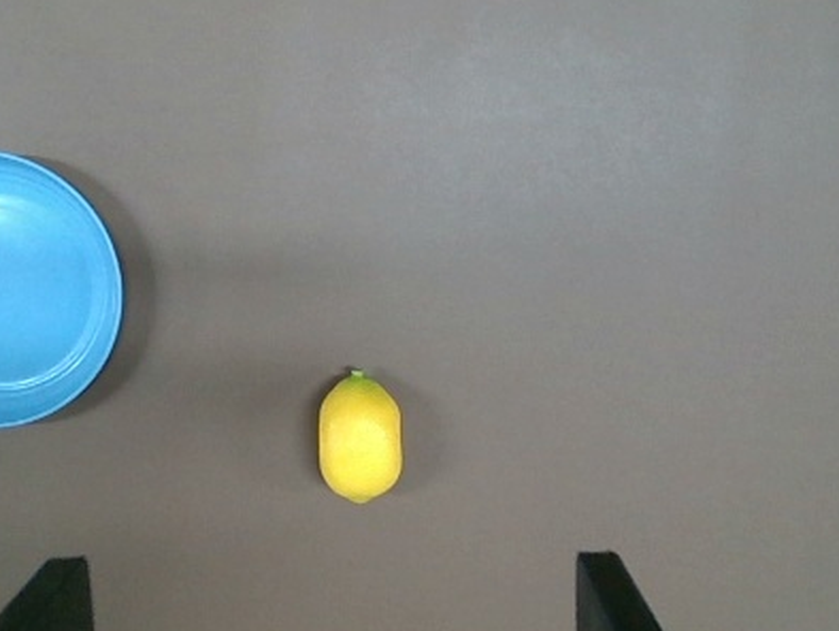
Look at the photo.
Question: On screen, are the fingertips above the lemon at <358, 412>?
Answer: no

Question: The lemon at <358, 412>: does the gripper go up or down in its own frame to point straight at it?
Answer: down

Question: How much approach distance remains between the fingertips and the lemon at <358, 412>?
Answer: 385 millimeters

